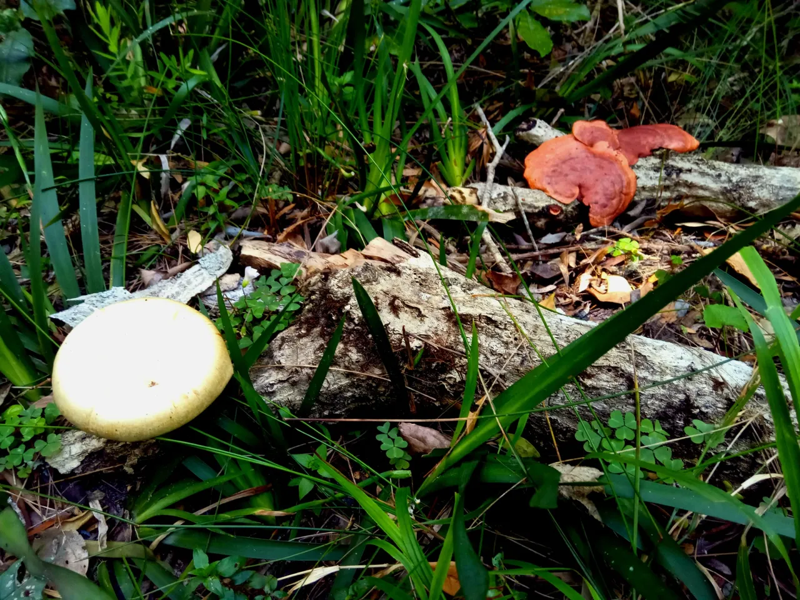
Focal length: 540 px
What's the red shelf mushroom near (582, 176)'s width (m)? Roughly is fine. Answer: 0.08m
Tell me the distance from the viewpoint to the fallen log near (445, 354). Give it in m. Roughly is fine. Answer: 0.33m
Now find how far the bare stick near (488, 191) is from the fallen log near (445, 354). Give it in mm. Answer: 230mm
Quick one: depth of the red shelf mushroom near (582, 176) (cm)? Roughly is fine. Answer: 49cm
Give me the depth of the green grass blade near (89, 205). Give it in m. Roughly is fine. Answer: 0.40m
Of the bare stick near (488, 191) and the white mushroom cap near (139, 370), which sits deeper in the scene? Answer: The bare stick
